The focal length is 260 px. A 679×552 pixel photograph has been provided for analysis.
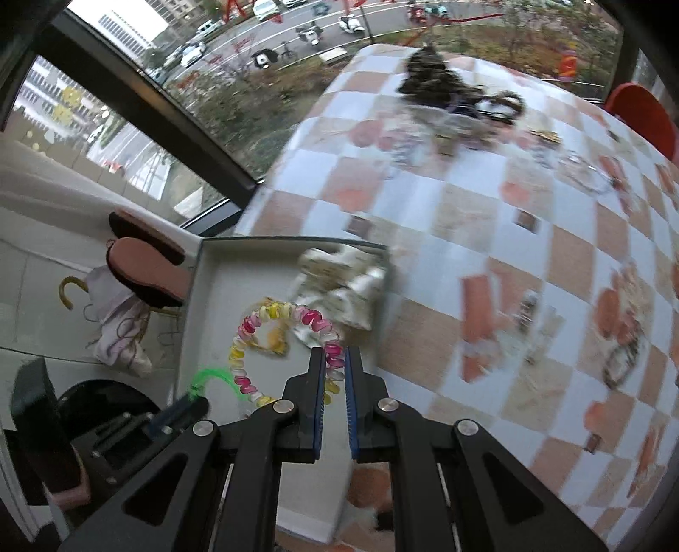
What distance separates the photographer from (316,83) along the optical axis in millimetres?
1469

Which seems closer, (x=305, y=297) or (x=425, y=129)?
(x=305, y=297)

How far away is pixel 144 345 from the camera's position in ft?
1.895

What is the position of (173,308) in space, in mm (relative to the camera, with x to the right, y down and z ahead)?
(-515, 62, 733)

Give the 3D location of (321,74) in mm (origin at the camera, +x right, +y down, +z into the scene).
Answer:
(-83, -1630, 1475)

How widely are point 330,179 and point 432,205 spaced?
0.118 metres

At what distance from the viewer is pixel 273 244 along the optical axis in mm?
253

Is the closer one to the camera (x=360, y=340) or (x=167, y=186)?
(x=360, y=340)

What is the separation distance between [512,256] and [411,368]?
0.142 meters

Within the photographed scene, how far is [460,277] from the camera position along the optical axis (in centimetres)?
21.7

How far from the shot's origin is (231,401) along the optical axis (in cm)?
25.3

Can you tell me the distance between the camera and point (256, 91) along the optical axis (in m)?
1.654

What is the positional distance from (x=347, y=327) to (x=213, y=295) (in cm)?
17.1

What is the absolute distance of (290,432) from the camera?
7.3cm

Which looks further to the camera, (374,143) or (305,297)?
(374,143)

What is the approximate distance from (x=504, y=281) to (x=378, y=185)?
0.162 meters

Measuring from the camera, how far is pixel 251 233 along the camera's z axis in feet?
0.974

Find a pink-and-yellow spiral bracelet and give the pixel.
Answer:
(255, 323)
